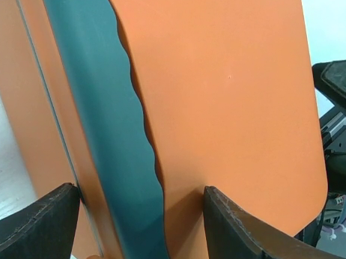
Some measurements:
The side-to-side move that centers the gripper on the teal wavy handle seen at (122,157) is 0.005 m to the left.
